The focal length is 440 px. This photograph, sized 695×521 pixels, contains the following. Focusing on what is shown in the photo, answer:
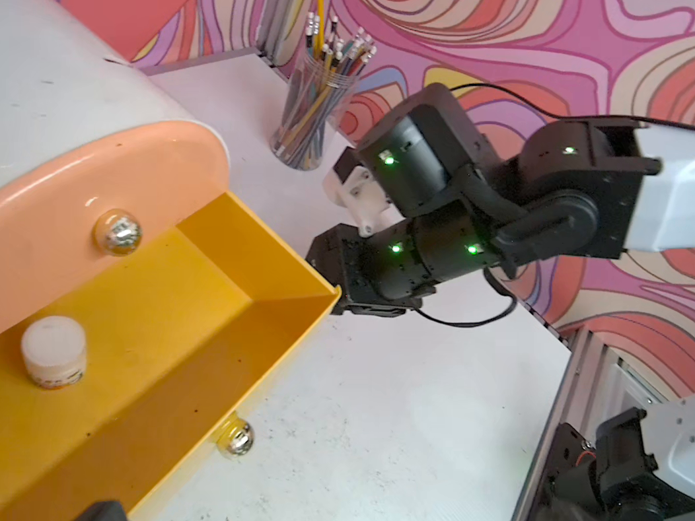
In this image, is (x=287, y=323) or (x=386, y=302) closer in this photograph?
(x=287, y=323)

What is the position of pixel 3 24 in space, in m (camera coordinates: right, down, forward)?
(-0.174, -0.111, 0.220)

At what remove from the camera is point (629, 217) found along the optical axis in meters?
0.267

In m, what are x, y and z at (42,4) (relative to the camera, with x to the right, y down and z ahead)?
(-0.175, -0.136, 0.251)

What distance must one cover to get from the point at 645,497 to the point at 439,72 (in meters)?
0.568

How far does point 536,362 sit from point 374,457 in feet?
1.014

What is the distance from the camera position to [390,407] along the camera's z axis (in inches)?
19.15

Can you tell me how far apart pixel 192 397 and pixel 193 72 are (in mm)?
555

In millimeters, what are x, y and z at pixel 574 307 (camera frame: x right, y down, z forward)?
(364, 72, 730)

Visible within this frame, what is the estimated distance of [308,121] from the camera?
1.997 ft

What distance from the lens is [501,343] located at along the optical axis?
2.052ft

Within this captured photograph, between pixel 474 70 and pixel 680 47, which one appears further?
pixel 474 70

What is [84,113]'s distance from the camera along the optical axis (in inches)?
8.07

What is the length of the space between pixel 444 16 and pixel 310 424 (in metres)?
0.561

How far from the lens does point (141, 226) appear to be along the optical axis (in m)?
0.250

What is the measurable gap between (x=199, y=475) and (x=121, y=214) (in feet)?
0.791

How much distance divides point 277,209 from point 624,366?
23.38 inches

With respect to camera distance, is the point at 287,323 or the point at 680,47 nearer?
the point at 287,323

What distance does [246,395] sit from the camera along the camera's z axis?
0.792 feet

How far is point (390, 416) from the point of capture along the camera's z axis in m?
0.481

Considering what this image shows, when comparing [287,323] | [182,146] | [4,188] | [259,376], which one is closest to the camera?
[4,188]

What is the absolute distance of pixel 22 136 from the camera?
188 mm

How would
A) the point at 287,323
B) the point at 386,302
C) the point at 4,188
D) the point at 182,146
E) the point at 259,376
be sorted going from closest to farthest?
the point at 4,188
the point at 182,146
the point at 259,376
the point at 287,323
the point at 386,302
